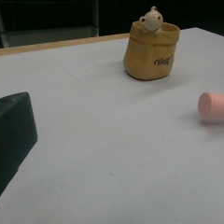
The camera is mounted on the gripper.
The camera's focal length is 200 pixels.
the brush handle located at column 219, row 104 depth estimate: 22.2 centimeters
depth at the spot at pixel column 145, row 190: 16.4 centimeters
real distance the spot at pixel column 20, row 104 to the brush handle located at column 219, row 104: 21.2 centimeters
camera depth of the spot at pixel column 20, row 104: 7.9 centimeters
